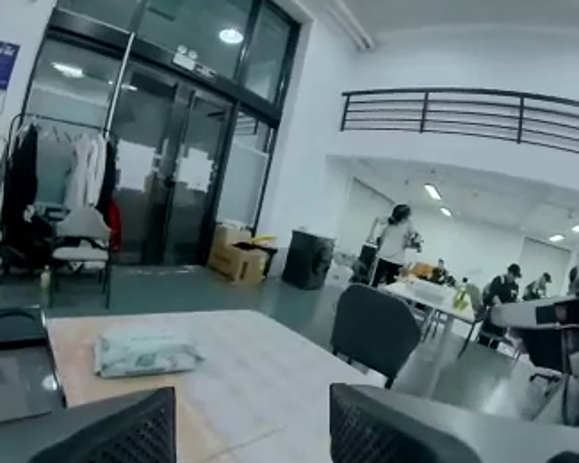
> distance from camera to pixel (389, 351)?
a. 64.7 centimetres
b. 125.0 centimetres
b. 125.0 centimetres
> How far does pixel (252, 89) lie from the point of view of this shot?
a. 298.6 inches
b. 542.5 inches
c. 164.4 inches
c. 164.4 inches
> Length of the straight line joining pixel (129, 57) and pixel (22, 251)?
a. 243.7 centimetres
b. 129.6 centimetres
a. 243.7 centimetres
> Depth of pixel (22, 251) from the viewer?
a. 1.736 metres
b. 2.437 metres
a. 1.736 metres
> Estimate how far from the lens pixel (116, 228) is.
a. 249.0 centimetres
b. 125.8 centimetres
a. 249.0 centimetres
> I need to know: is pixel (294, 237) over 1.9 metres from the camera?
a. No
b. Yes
b. Yes
